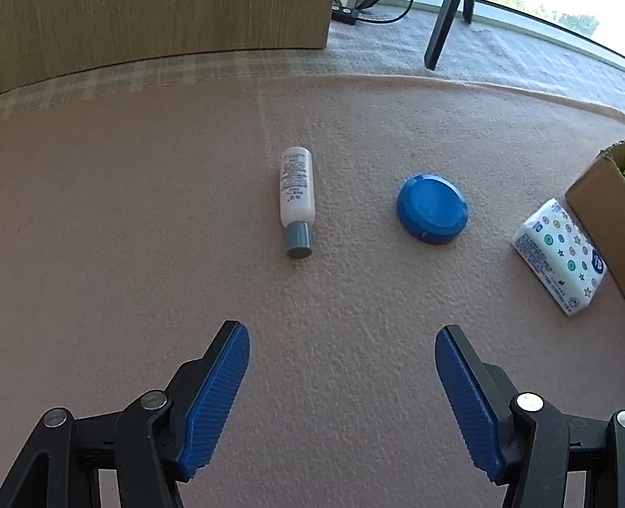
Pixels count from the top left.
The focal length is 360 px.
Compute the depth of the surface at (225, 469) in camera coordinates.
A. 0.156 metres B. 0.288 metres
A
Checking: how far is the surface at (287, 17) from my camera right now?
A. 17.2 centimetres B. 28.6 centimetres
B
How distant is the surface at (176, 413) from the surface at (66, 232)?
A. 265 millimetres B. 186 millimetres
B
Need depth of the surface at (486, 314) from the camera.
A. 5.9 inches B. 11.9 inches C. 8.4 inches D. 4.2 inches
C
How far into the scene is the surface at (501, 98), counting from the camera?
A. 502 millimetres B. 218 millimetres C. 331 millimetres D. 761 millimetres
C
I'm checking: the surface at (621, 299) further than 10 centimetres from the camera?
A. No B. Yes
B
